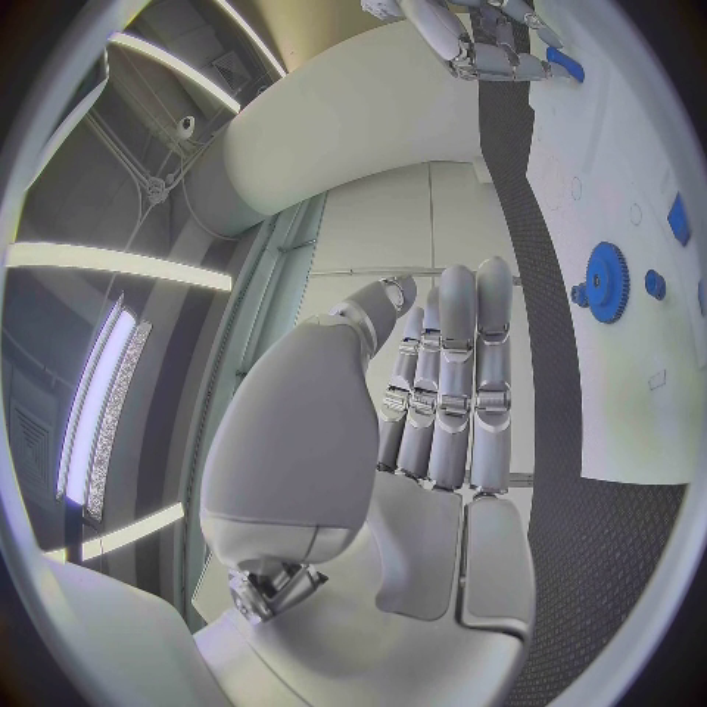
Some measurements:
Estimate the camera's range to the point at (246,326). I need it in mm. Reply in plain English. -> The depth of the point at (246,326) is 1625 millimetres.
Tell me how far into the scene the point at (326,148) sits, measured from the camera. I need it in mm. Reply in plain English. -> The photo places the point at (326,148) at a depth of 1044 millimetres.
Measure the straight-line distance from the point at (224,159) to the point at (326,148). I need it in mm. Reply in plain English. -> The segment joining the point at (224,159) and the point at (326,148) has a length of 768 millimetres.
Check: the point at (224,159) nearer than 2000 millimetres to camera? -> Yes.
